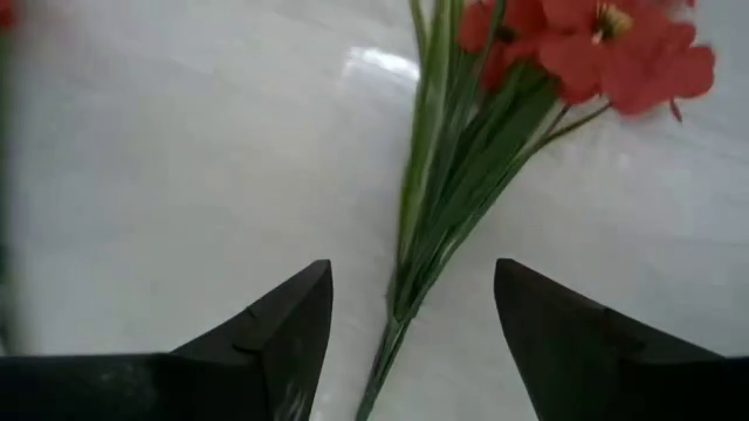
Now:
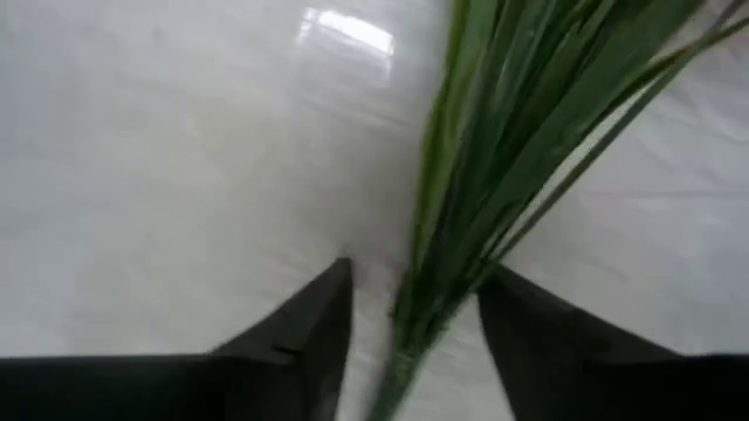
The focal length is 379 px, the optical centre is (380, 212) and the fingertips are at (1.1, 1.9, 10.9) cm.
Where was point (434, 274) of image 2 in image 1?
[410, 268]
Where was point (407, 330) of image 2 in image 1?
[394, 304]
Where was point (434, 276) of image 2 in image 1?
[410, 269]
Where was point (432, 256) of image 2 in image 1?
[409, 256]
